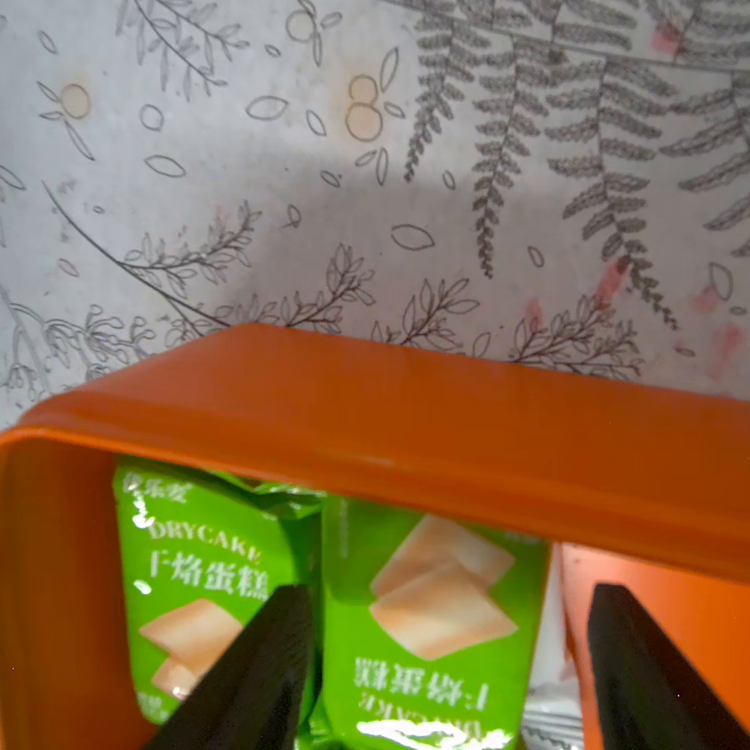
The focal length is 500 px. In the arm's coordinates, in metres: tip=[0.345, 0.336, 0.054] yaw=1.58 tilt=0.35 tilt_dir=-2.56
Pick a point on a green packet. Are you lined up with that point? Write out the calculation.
Green packet: pixel (437, 694)
Spot straight below the gripper: (455, 600)
Offset right in the picture ≈ -0.004 m
Offset up in the picture ≈ -0.022 m
Picture right, in the arm's axes = (cos(yaw), sin(yaw)) = (cos(1.58), sin(1.58)) = (-0.009, 1.000)
Picture up, in the arm's axes = (-sin(yaw), cos(yaw)) = (-1.000, -0.009)
Move = offset right · picture right + offset up · picture up = -0.004 · (-0.009, 1.000) + (-0.022) · (-1.000, -0.009) = (0.022, -0.004) m
Goal = tip + move = (0.345, 0.336) + (0.022, -0.004) = (0.367, 0.332) m
Length of the move = √(0.022² + (-0.004)²) = 0.022 m
Lined up (within 0.02 m)? 0.022 ≥ 0.02, so no
